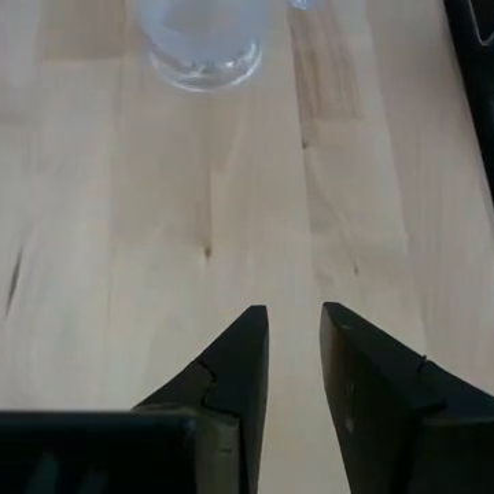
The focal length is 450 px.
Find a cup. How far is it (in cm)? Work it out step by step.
Location: (201, 34)
Edge pixels: (150, 45), (261, 45)
Apparent size = 261 − 150 = 111 px
True size ≈ 6.3 cm
Distance = focal length × true size / apparent size = 450 × 6.3 / 111 = 25.5 cm
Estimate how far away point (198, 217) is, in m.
0.216
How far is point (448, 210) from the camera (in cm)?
22.7
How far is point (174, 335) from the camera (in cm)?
19.7
